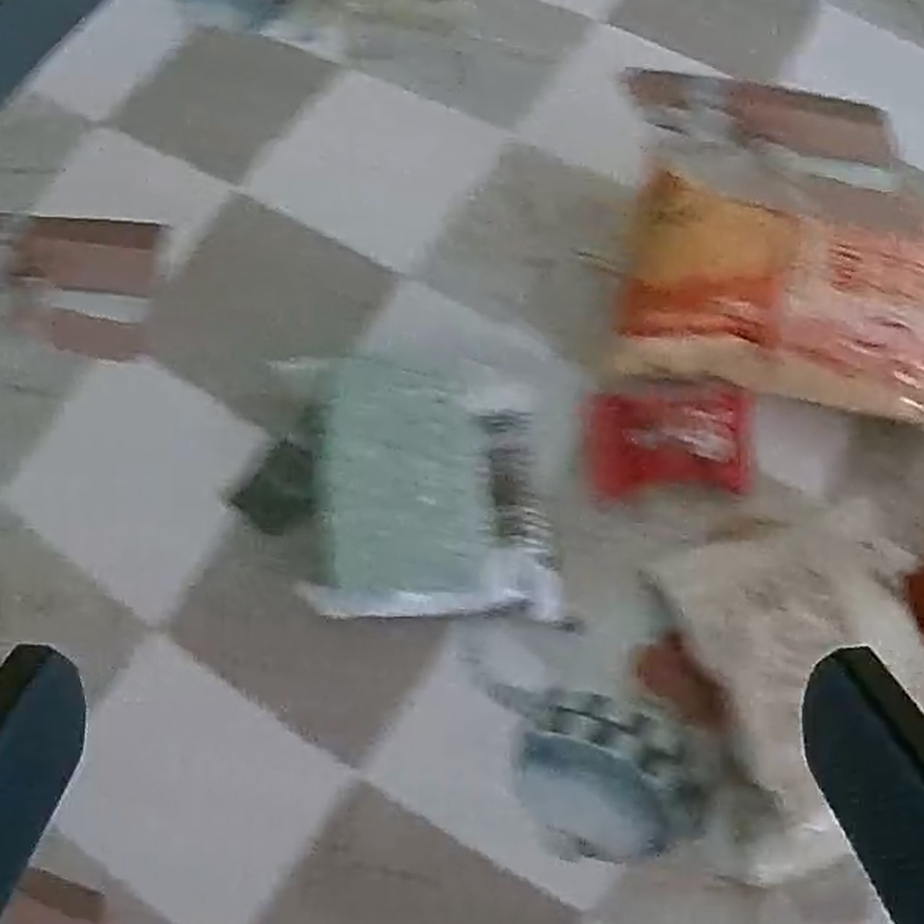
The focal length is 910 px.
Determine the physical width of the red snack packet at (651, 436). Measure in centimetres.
2.6 centimetres.
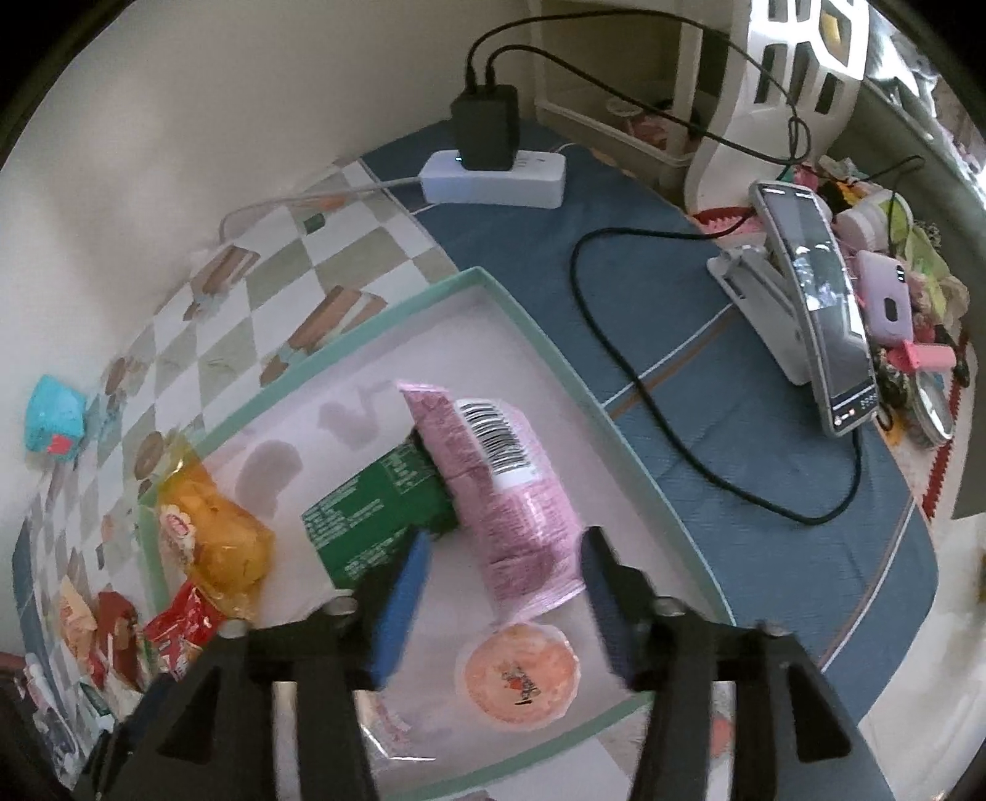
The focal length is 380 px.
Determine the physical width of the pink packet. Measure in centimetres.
4.2 centimetres.
